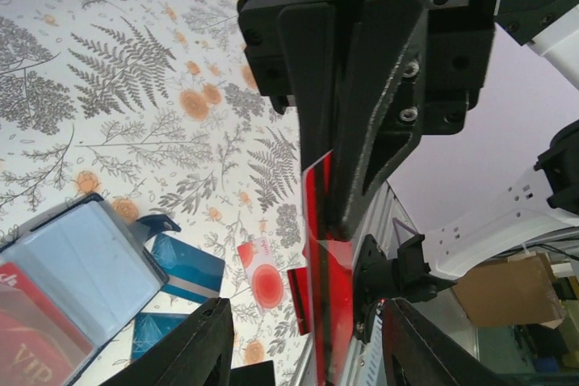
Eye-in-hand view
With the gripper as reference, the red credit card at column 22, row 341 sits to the left.
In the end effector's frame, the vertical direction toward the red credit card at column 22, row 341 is down.
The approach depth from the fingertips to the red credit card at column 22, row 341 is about 3in.
